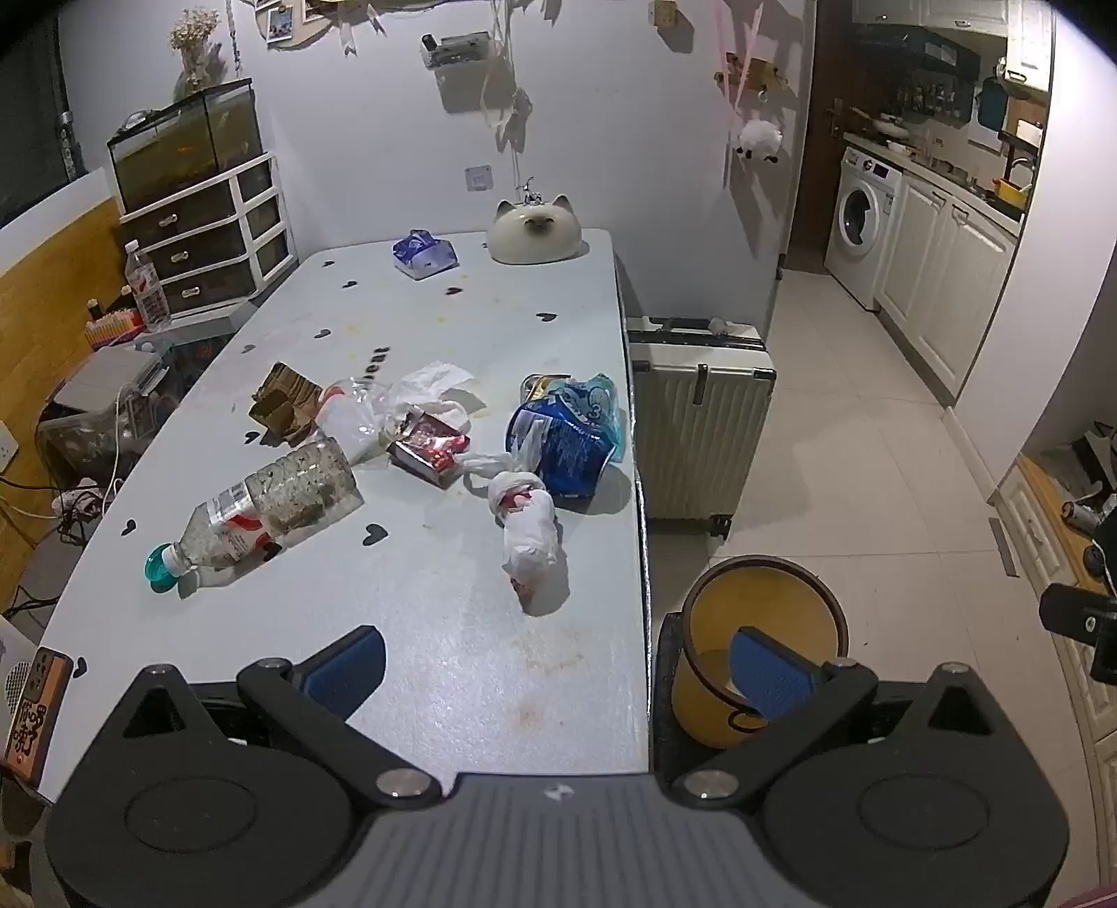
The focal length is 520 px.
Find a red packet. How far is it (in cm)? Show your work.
Pixel: (430, 451)
Endpoints: (414, 474), (443, 422)
Apparent size = sqrt((443 - 414)**2 + (474 - 422)**2) = 60 px
Real size ~ 6.3 cm
Depth = focal length * real size / apparent size = 520 * 6.3 / 60 = 54.6 cm
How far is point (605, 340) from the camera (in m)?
0.69
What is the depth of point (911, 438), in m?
1.64
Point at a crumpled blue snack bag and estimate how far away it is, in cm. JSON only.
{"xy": [566, 441], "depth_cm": 47.6}
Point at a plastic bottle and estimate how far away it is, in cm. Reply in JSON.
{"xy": [266, 514], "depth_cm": 45.2}
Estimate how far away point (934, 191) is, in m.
1.47
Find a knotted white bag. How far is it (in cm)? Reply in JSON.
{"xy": [528, 524], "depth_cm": 42.6}
